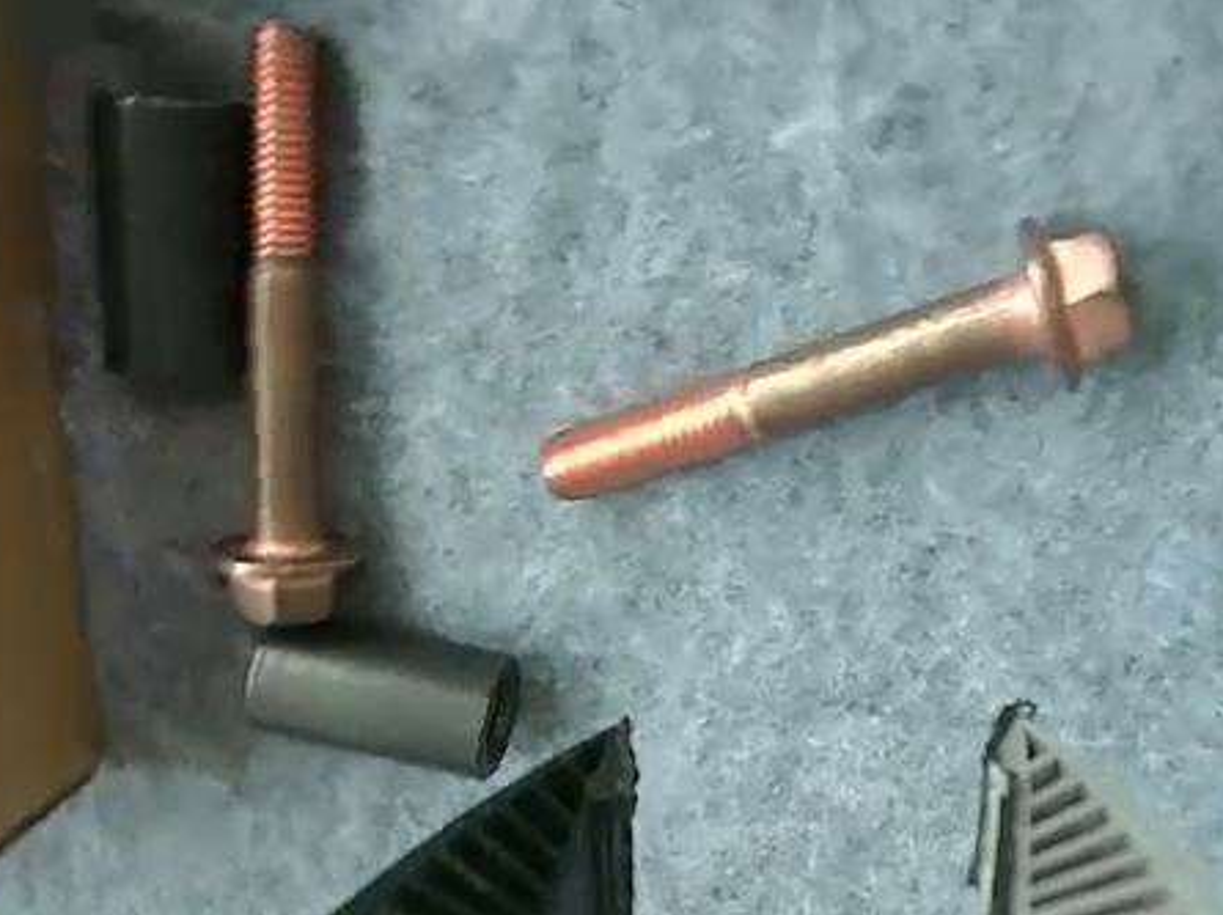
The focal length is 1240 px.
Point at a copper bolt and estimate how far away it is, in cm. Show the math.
Position in the image: (281, 567)
Edges: (252, 129), (292, 625)
Size in pixels = sqrt((292 - 252)^2 + (625 - 129)^2) = 498 px
Actual size ≈ 6.4 cm
Depth = focal length * actual size / size in pixels = 1240 * 6.4 / 498 = 15.9 cm
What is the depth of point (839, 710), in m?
0.17
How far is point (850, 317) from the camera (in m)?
0.16
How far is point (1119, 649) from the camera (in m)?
0.17
